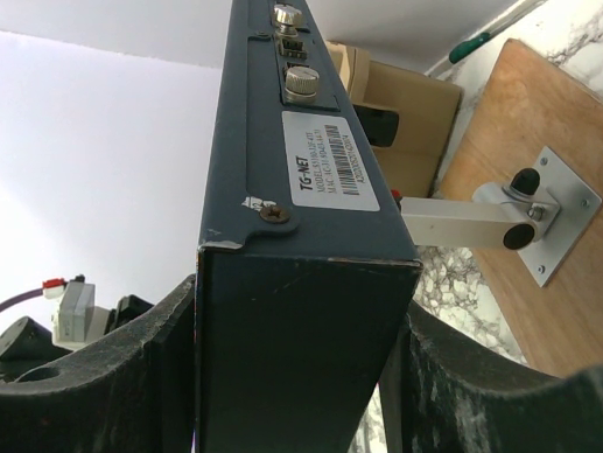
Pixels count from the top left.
camera-to-surface at (x=355, y=116) distance	14.3 cm
the surface at (x=127, y=248) depth	94.9 cm
the surface at (x=302, y=19) camera depth	21.5 cm
farther from camera (the surface at (x=358, y=67) vs the surface at (x=148, y=207))	The surface at (x=148, y=207)
the surface at (x=162, y=112) range from camera	95.6 cm
the surface at (x=302, y=19) distance from the surface at (x=30, y=34)	92.5 cm
camera-to-surface at (x=30, y=34) distance	91.2 cm
